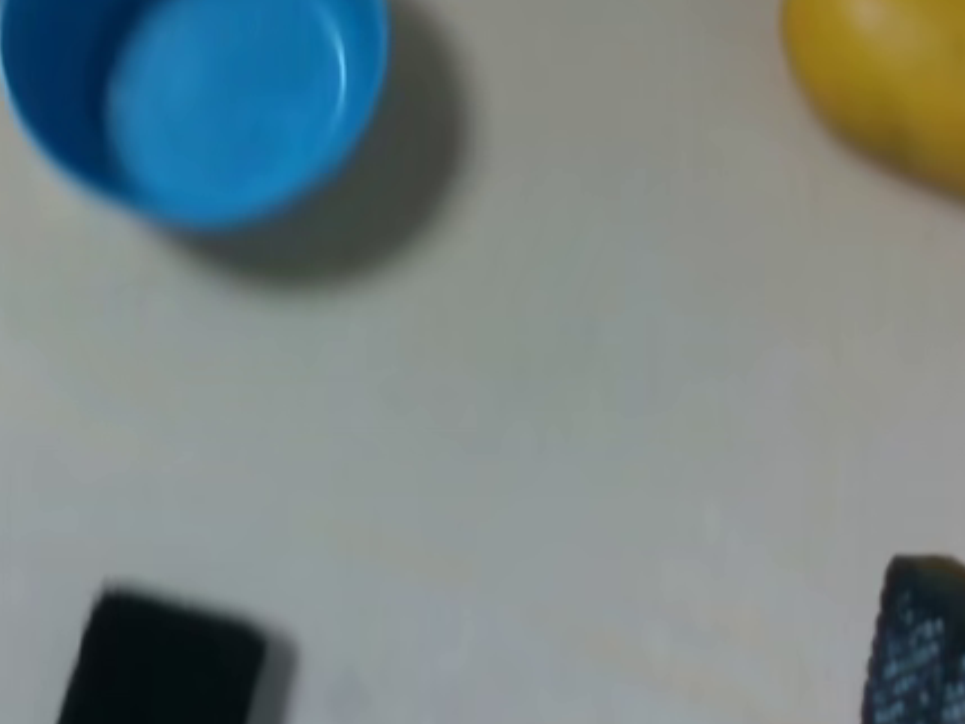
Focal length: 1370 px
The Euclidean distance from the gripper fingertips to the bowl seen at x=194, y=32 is 0.350 metres.
